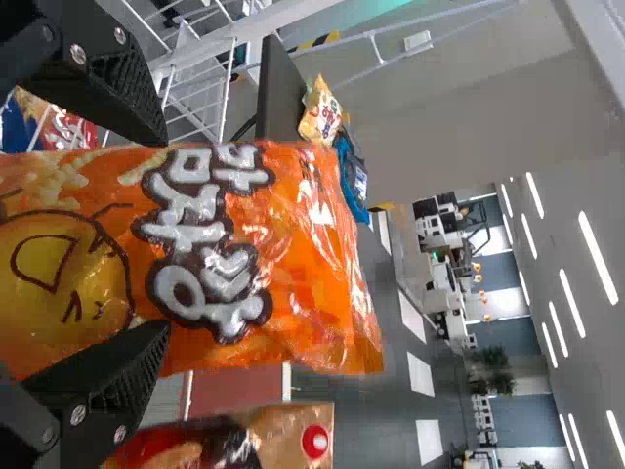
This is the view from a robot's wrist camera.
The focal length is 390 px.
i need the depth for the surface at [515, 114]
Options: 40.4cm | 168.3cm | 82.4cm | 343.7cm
168.3cm
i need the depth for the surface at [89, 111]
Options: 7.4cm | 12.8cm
12.8cm
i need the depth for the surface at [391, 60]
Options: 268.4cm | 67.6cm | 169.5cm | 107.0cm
169.5cm
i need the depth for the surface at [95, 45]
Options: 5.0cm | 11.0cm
11.0cm
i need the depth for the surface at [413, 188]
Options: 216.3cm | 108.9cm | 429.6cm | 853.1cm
216.3cm
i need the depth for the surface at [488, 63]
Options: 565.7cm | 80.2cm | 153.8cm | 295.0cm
153.8cm
